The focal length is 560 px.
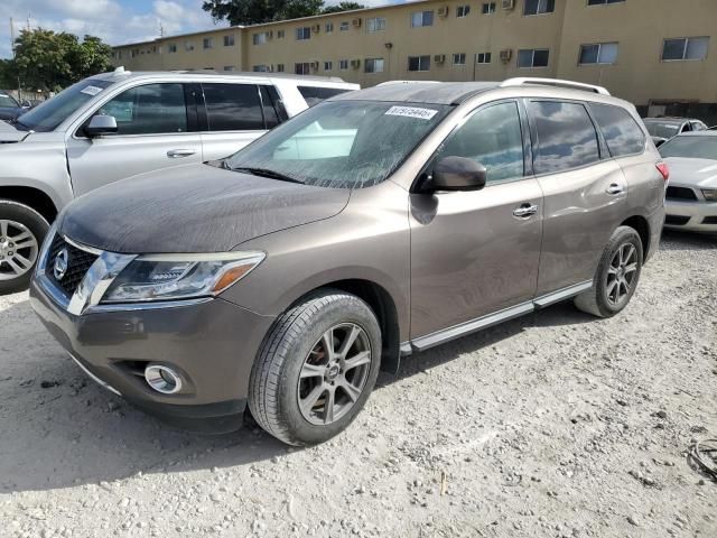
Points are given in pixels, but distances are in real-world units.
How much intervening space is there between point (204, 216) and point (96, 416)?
49.8 inches

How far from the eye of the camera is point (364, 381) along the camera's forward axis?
2.87 meters

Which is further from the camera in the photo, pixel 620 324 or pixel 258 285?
pixel 620 324

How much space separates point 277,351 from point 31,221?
3.20 metres

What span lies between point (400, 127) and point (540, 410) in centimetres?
181

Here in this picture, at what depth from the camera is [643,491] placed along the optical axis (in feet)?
8.38

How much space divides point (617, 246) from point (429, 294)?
2114mm

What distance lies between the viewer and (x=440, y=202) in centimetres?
301

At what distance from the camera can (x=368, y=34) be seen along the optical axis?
3481 centimetres

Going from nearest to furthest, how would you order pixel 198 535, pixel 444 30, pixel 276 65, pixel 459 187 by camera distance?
pixel 198 535
pixel 459 187
pixel 444 30
pixel 276 65

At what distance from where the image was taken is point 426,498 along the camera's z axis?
2451 millimetres

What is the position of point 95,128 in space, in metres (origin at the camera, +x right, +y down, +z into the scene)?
(-2.18, -1.17, 4.65)

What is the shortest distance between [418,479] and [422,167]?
5.10ft

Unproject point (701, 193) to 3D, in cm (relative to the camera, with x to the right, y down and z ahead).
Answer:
(465, -102, 759)

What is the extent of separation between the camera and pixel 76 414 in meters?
2.92

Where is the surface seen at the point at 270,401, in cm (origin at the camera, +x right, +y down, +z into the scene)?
(-39, 59, 247)

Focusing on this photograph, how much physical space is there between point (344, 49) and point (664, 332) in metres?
35.4

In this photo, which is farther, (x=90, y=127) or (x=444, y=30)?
(x=444, y=30)

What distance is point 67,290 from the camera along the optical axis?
2543mm

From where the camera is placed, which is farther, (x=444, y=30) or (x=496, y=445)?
(x=444, y=30)

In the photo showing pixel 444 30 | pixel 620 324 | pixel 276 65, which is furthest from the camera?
pixel 276 65

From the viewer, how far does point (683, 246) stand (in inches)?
299

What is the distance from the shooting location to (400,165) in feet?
9.70
